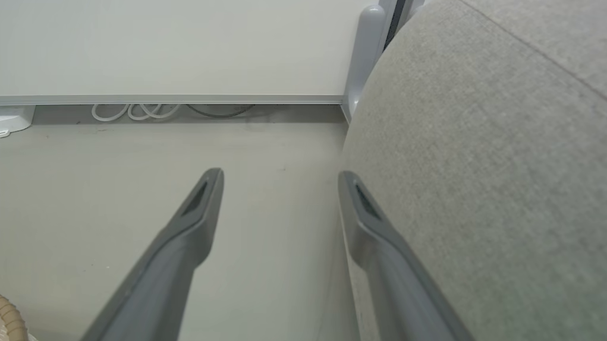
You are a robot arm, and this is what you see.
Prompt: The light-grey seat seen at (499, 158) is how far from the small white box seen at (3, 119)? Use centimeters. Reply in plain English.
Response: As the crow flies, the small white box seen at (3, 119) to the light-grey seat seen at (499, 158) is 76.4cm.

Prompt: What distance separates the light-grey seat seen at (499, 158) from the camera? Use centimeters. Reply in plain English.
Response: Seen from the camera, the light-grey seat seen at (499, 158) lies at a depth of 11.9cm.

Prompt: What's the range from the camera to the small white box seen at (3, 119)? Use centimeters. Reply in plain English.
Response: Relative to the camera, the small white box seen at (3, 119) sits at a depth of 49.9cm.

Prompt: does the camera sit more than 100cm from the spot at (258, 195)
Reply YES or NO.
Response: NO

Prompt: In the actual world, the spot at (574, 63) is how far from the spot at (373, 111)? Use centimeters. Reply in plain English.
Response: The spot at (373, 111) lies at a distance from the spot at (574, 63) of about 13.3cm.

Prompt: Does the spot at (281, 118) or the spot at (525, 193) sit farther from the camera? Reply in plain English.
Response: When the spot at (281, 118) and the spot at (525, 193) are compared by camera distance, the farther is the spot at (281, 118).

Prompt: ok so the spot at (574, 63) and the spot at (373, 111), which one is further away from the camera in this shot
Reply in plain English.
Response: Between the spot at (574, 63) and the spot at (373, 111), the greater distance from the camera belongs to the spot at (373, 111).

